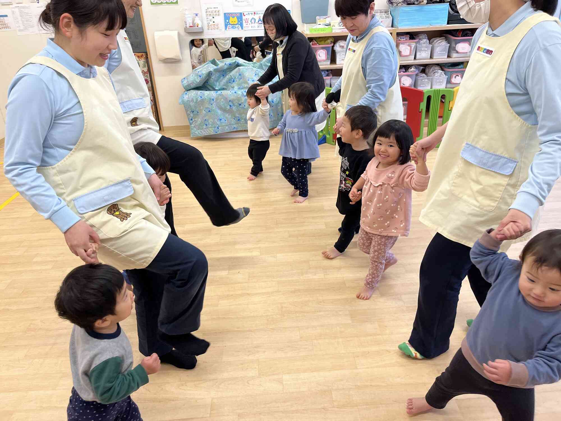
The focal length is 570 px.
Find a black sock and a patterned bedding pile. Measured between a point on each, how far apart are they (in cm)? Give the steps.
Black sock: pixel (186, 343), depth: about 232.1 cm
Patterned bedding pile: pixel (223, 96), depth: about 471.5 cm
Difference across the image: about 147.9 cm
Depth difference = 471.5 - 232.1 = 239.4 cm
Straight-line distance = sqrt(difference across the image^2 + depth difference^2) = sqrt(147.9^2 + 239.4^2) = 281.4 cm
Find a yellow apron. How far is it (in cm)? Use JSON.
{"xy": [108, 177], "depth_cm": 202.5}
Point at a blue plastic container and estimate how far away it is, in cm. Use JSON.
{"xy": [419, 15], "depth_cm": 460.4}
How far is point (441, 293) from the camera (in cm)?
222.6
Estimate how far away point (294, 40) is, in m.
3.51
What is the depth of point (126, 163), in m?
2.06
